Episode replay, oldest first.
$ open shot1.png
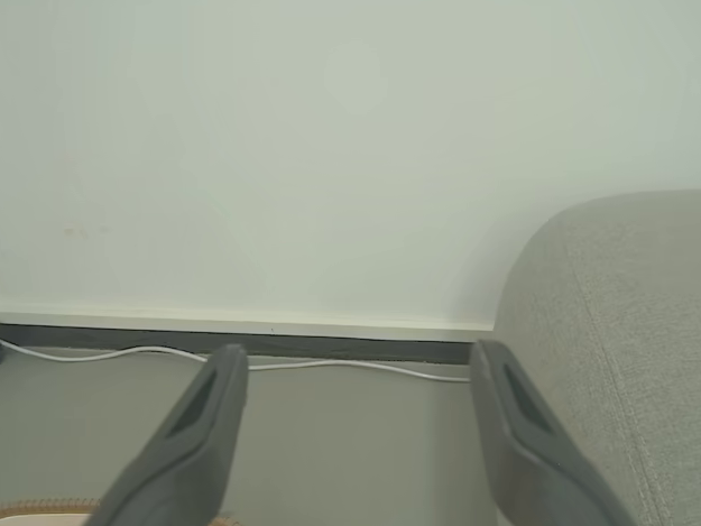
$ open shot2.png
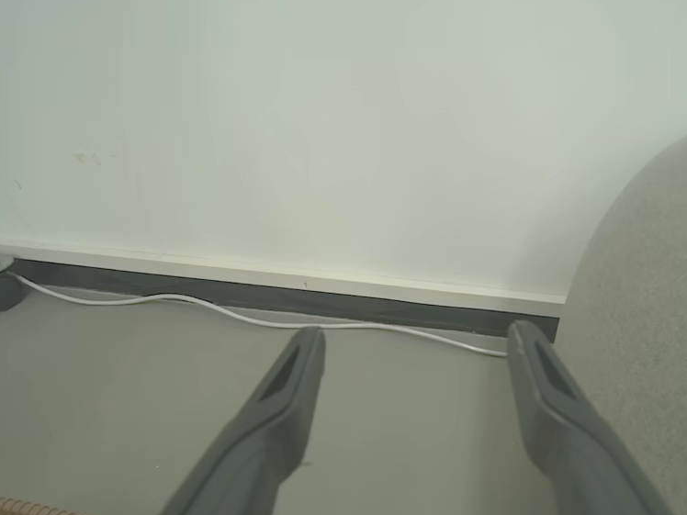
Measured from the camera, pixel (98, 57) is 20.8 inches away.
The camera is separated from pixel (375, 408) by 20.0 inches.
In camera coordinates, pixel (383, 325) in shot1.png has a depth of 31.8 inches.
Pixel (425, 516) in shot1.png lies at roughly 24.0 inches from the camera.
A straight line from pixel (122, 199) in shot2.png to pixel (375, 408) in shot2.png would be 16.6 inches long.
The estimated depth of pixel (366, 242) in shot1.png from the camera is 29.0 inches.
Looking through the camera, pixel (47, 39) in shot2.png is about 21.0 inches away.
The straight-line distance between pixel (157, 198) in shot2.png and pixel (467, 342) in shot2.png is 17.3 inches.
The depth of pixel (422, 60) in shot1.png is 23.6 inches.
